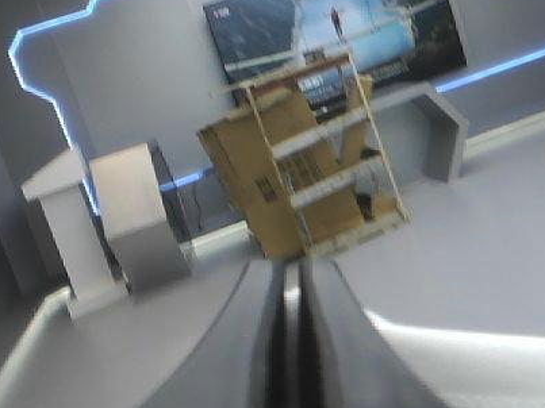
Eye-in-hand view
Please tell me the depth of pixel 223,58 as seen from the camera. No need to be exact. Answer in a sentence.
The distance between the lens and pixel 223,58 is 5.45 m.
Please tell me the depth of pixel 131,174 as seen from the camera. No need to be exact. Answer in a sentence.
The distance between the lens and pixel 131,174 is 4.81 m.
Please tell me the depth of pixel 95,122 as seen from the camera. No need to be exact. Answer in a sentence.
The distance between the lens and pixel 95,122 is 5.47 m.
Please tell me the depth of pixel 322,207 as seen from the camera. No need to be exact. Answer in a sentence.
The distance between the lens and pixel 322,207 is 4.57 m.
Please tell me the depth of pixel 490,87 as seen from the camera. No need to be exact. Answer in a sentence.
The distance between the lens and pixel 490,87 is 5.56 m.
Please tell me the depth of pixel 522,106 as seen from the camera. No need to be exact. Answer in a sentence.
The distance between the lens and pixel 522,106 is 5.58 m.
